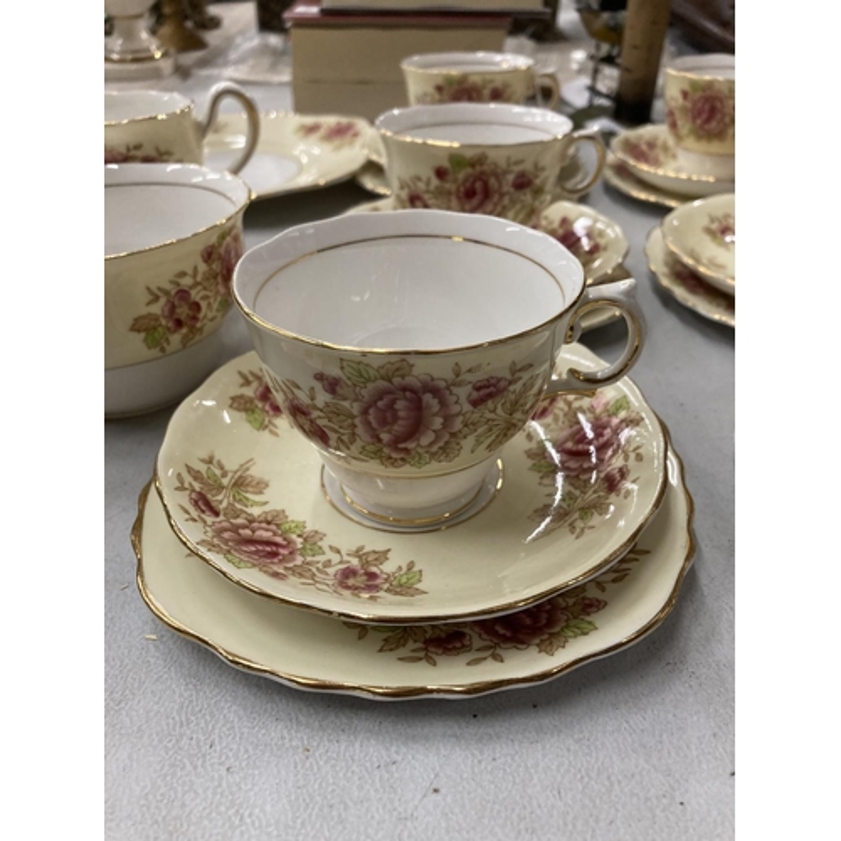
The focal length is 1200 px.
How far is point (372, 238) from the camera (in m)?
0.425
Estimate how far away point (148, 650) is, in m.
0.353
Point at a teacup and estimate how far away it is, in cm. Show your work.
Location: (419, 349)
Edges: (261, 362), (641, 328)
Size in pixels = sqrt((641 - 261)^2 + (362 - 328)^2) = 382 px
Real size: about 12.2 cm
Distance from the camera = focal length * real size / size in pixels = 1200 * 12.2 / 382 = 38.3 cm
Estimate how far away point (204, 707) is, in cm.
33.6
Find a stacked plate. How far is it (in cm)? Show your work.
Location: (406, 586)
Edges: (138, 550), (693, 545)
Size in pixels = sqrt((693 - 138)^2 + (550 - 545)^2) = 555 px
Real size: about 16.7 cm
Distance from the camera = focal length * real size / size in pixels = 1200 * 16.7 / 555 = 36.1 cm
